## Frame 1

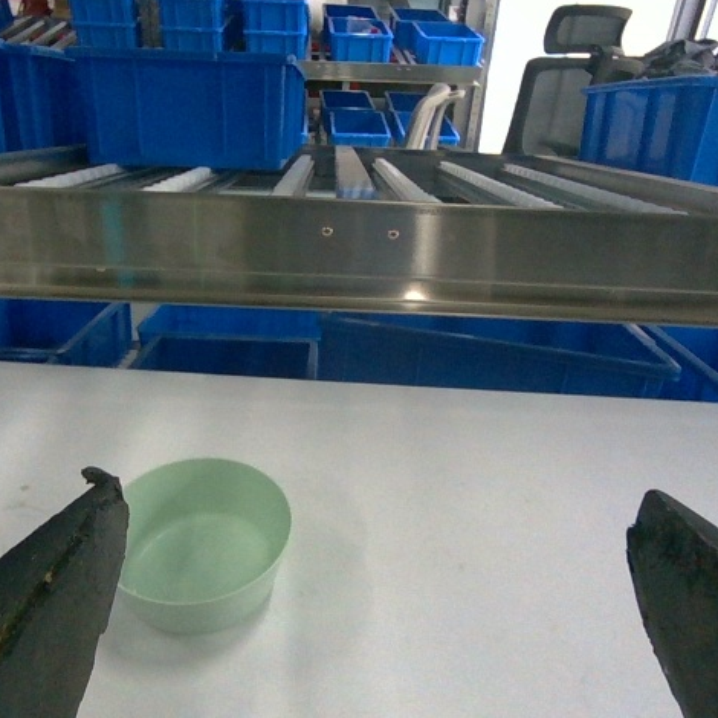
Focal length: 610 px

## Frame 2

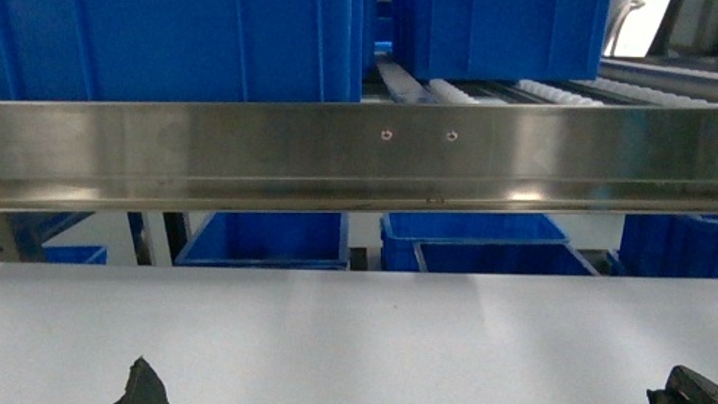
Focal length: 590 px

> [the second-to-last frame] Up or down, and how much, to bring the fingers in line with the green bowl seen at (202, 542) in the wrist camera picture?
0.248 m down.
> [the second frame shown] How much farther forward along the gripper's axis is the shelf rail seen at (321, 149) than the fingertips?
0.422 m.
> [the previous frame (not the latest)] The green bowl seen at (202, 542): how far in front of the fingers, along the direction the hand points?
0.223 m.
